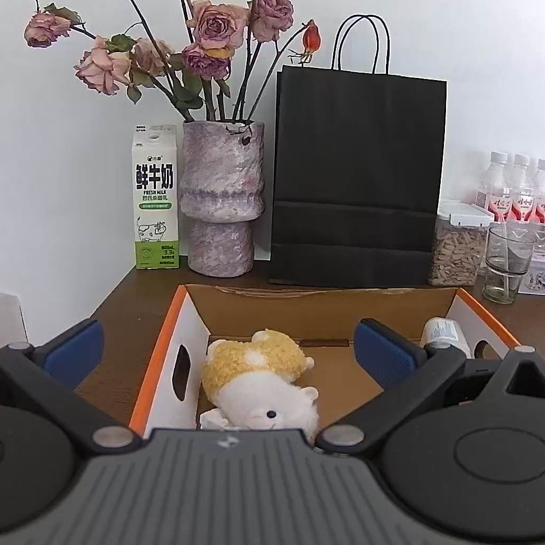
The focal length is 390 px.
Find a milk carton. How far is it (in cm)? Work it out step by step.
Position in the image: (155, 144)
Endpoints: (153, 125), (156, 268)
Size in pixels = √((156 − 153)² + (268 − 125)²) = 143 px
True size ≈ 23.2 cm
Depth = focal length × true size / size in pixels = 390 × 23.2 / 143 = 63.3 cm
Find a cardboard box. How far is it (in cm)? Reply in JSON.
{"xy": [321, 320], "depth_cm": 42.6}
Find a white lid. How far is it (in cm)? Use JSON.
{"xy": [459, 213], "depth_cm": 54.5}
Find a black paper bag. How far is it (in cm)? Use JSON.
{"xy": [359, 139], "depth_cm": 54.3}
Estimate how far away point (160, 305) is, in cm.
52.6
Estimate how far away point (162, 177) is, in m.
0.606
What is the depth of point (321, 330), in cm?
43.0
